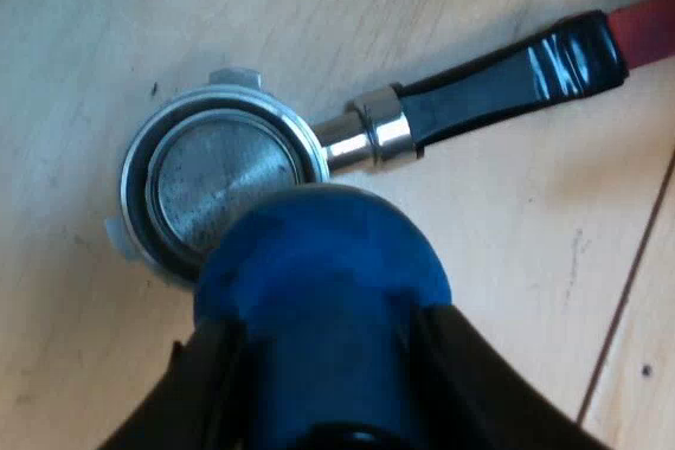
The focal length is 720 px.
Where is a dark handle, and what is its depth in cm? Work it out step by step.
Location: (573, 60)
Opposite edges: (408, 119), (616, 44)
Size in the image = sqrt((616 - 408)^2 + (119 - 44)^2) = 221 px
Physical size ≈ 6.9 cm
Depth = focal length * physical size / size in the image = 720 * 6.9 / 221 = 22.5 cm
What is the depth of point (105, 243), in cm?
23.2
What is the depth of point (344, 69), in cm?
24.2
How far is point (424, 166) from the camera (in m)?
0.24
